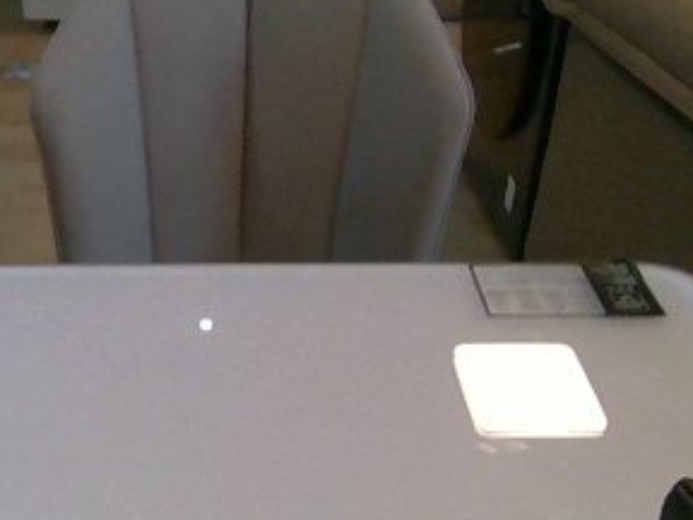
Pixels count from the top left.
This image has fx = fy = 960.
What's the camera depth reading for the point at (482, 297)? Report lengths in centimeters. Answer: 81.2 cm
Report the point-to-point distance between the point at (8, 422) and the point at (323, 511). Report lengths in centimeters. Answer: 22.3 cm
In this image, which is closer: the point at (258, 71) or the point at (455, 338)? Answer: the point at (455, 338)
Where along the depth axis is the point at (674, 104), counting from the camera? Report lengths in centimeters. Answer: 144.1 cm
Estimate the camera's range to the point at (237, 186). Report lengths in centimeters. Answer: 107.5 cm
